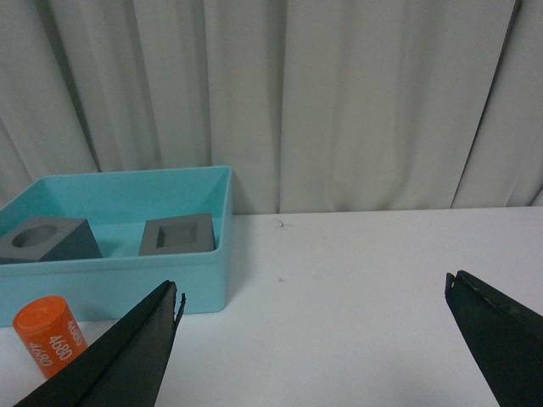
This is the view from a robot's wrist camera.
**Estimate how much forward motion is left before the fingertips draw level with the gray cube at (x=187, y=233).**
30.0 centimetres

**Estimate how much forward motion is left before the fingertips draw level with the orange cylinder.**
14.0 centimetres

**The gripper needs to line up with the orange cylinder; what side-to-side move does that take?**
22.1 centimetres to the left

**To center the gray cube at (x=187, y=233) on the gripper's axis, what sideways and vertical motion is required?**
12.2 centimetres to the left / 18.9 centimetres down

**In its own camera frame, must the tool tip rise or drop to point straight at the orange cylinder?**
down

